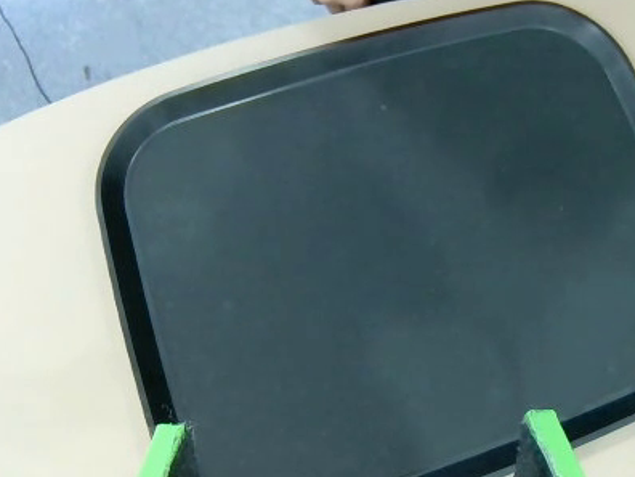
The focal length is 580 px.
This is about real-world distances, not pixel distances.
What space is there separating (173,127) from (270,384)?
162mm

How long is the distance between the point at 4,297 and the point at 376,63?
272mm

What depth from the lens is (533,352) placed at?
0.299m

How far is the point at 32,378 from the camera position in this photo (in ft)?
1.024

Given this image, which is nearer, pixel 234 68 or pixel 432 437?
pixel 432 437

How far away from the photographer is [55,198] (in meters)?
0.339

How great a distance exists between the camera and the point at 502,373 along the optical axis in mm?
297

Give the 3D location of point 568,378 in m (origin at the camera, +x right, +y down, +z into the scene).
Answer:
(0.138, 0.077, 0.294)

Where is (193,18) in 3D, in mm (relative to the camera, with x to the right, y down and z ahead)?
(-313, -547, 1357)

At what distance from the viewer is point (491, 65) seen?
344 mm

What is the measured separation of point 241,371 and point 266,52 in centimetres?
19.6

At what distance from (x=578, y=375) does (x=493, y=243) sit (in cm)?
8.9

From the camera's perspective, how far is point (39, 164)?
34.5 centimetres

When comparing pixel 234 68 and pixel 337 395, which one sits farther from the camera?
pixel 234 68

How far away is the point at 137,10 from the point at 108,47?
123 millimetres

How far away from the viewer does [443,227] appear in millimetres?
319

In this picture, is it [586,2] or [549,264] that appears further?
[586,2]

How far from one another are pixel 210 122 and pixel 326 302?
0.128 meters

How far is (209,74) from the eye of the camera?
1.159 feet

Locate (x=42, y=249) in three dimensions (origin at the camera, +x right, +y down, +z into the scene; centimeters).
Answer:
(-17.0, 0.5, 33.1)

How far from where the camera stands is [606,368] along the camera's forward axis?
29.4cm
